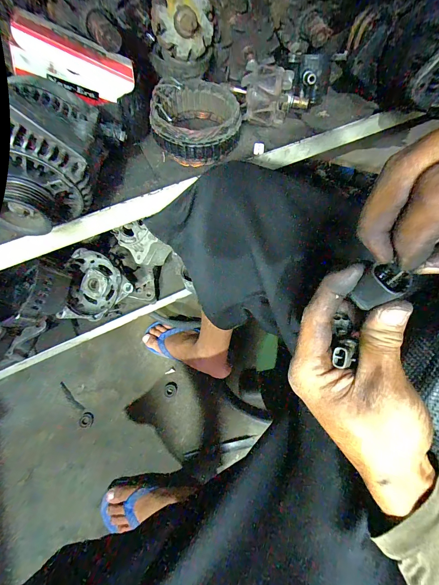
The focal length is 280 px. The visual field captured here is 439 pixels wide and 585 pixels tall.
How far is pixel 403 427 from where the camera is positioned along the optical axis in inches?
6.48

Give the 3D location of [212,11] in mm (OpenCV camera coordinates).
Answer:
(-10, -433, 408)

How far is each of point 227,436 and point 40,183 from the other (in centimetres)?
63.4

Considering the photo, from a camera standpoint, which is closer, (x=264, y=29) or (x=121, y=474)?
(x=264, y=29)

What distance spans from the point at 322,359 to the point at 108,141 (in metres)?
0.35

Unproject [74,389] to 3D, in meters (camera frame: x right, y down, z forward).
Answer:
(-0.367, 0.247, 0.719)

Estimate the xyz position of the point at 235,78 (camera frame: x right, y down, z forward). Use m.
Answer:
(0.029, -0.384, 0.479)

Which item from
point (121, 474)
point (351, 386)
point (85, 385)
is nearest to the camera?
point (351, 386)

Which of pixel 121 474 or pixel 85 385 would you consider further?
pixel 85 385

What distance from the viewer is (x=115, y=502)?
601 millimetres

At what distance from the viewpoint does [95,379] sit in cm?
73.0

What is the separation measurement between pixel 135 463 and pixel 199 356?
287 millimetres

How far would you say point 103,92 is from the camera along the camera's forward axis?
0.35 m

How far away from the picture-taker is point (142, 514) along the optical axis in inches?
21.82

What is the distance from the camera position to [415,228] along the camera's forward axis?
0.384 ft

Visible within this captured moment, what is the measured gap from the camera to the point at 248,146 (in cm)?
44.1

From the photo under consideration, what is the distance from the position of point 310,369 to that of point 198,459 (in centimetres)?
58.2

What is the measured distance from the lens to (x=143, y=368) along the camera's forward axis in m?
0.74

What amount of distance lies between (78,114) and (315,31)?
0.42m

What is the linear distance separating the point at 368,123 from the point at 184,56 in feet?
1.05

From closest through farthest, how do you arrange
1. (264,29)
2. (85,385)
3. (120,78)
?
1. (120,78)
2. (264,29)
3. (85,385)

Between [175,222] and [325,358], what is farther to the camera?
[175,222]

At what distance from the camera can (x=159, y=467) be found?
0.65 meters
